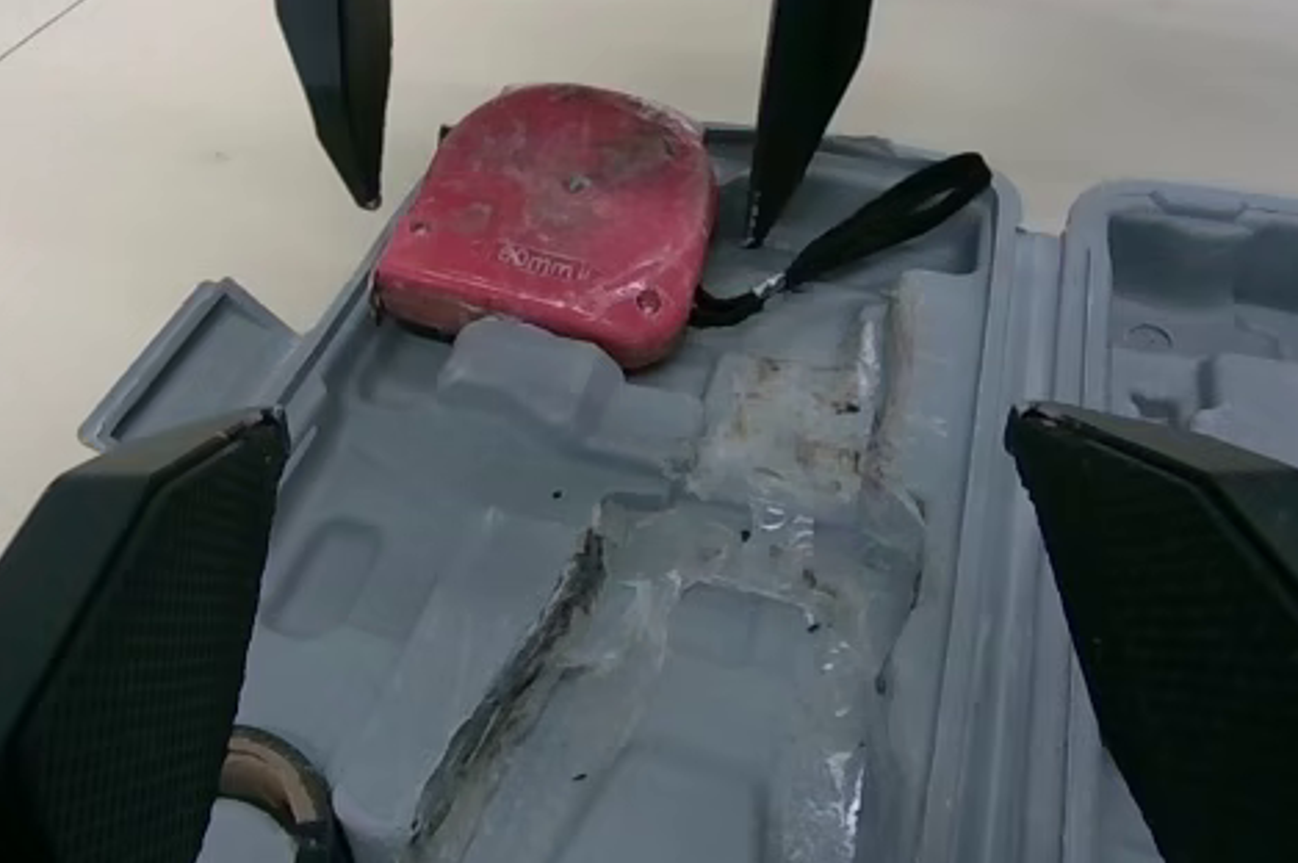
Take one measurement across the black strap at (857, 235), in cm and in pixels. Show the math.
Actual size ≈ 6.5 cm
Endpoints: (694, 325), (987, 164)
Apparent size = √((987 − 694)² + (325 − 164)²) = 334 px
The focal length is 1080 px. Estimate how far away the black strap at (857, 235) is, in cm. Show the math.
Distance = focal length × actual size / apparent size = 1080 × 6.5 / 334 = 21.0 cm
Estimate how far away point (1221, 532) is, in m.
0.070
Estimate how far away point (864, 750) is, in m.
0.144
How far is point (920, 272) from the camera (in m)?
0.200
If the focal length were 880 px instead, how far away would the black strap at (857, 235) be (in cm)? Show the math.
Distance = focal length × actual size / apparent size = 880 × 6.5 / 334 = 17.1 cm
